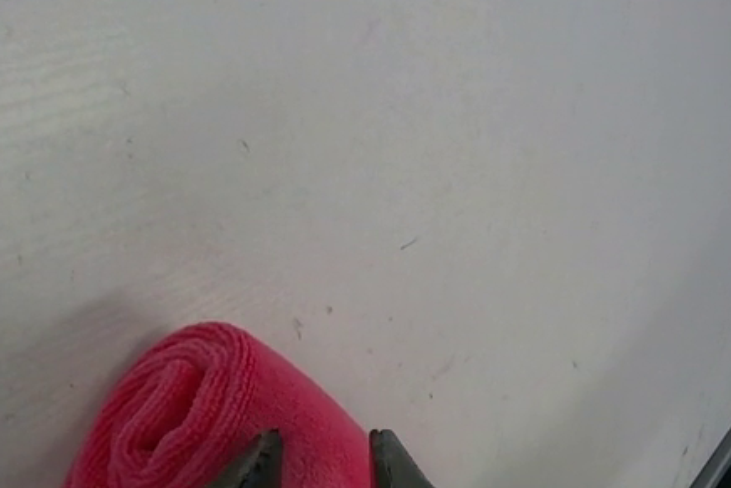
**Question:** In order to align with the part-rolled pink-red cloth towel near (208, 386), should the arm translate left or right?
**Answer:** Relative to the end effector, the part-rolled pink-red cloth towel near (208, 386) falls on the left.

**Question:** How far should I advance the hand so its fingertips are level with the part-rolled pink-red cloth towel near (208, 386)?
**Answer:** Only counting the approach direction, the part-rolled pink-red cloth towel near (208, 386) is forward of the fingertip plane by 1.9 cm.

